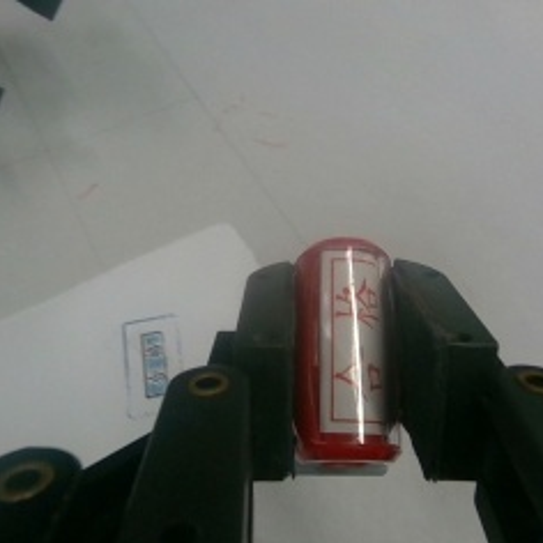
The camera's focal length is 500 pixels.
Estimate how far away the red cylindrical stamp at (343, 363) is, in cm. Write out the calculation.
Physical span ≈ 4.1 cm
Opposite edges: (337, 240), (348, 465)
Span in pixels = √((348 - 337)² + (465 - 240)²) = 225 px
Depth = focal length × physical span / span in pixels = 500 × 4.1 / 225 = 9.1 cm
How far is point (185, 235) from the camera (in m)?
0.25
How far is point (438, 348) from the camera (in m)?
0.07
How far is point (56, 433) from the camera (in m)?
0.20
